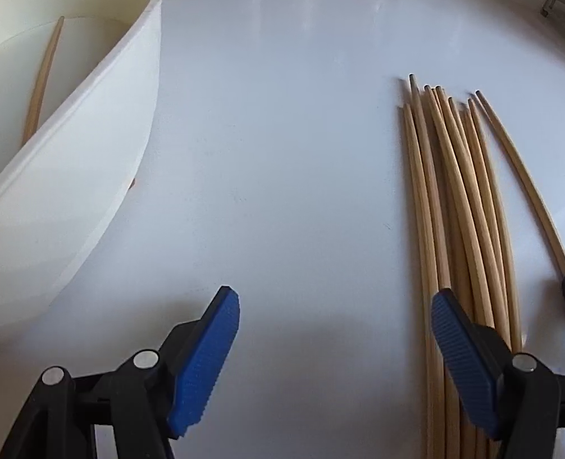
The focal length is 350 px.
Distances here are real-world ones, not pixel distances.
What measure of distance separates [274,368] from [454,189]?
12.5 cm

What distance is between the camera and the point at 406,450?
0.111 meters

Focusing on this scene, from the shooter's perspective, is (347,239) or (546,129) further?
(546,129)

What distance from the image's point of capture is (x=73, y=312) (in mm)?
131

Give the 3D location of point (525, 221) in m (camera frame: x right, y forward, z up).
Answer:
(0.142, 0.166, 0.002)

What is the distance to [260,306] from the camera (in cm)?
13.9

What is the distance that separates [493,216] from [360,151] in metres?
0.082

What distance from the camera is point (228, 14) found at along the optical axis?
0.250 m

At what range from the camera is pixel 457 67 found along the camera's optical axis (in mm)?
237

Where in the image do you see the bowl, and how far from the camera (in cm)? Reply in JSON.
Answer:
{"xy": [56, 187], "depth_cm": 8.8}

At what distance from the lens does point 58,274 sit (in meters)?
0.112

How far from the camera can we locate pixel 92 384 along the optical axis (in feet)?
0.258

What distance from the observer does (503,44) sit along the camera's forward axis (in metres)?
0.275

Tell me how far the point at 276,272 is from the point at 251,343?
0.107ft

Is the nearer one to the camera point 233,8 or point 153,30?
point 153,30

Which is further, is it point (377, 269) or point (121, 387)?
point (377, 269)

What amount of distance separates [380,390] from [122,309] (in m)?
0.111

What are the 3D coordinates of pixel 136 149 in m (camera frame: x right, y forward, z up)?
(-0.066, 0.142, 0.034)
